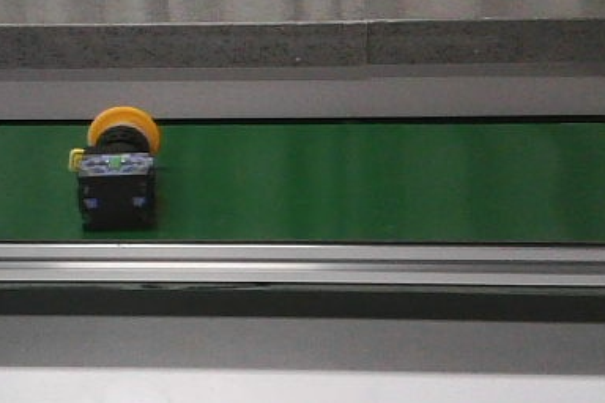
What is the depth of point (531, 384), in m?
0.36
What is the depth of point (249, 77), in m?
0.68
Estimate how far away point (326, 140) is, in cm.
46.1
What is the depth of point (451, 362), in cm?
37.9
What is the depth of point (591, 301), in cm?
42.1
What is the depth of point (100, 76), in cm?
68.5
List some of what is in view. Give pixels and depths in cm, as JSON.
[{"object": "grey stone counter", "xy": [309, 27], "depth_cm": 64.3}]
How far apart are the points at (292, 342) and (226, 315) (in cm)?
4.3
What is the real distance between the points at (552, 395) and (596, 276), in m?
0.06
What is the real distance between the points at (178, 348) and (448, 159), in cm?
18.1
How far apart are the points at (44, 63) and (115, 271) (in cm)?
35.6
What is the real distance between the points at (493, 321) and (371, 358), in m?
0.07
